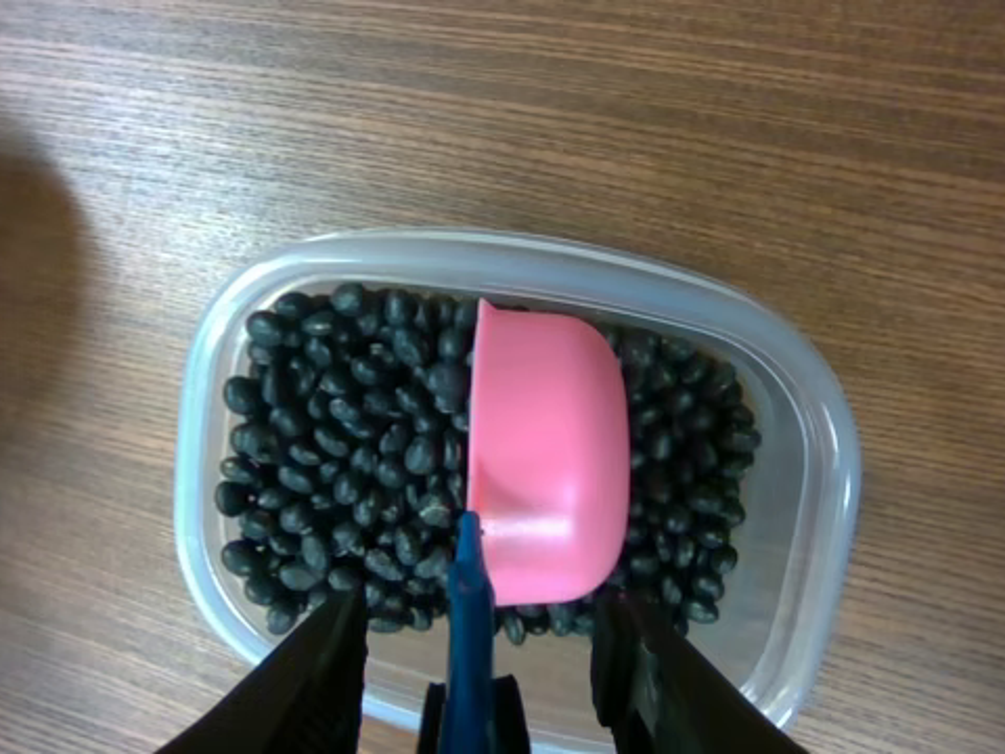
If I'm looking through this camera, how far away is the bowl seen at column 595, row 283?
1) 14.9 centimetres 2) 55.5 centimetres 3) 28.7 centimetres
1
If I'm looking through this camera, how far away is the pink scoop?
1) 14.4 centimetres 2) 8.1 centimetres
1
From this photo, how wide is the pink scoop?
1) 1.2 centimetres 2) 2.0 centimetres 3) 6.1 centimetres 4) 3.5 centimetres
4
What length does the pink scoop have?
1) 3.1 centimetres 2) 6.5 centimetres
2
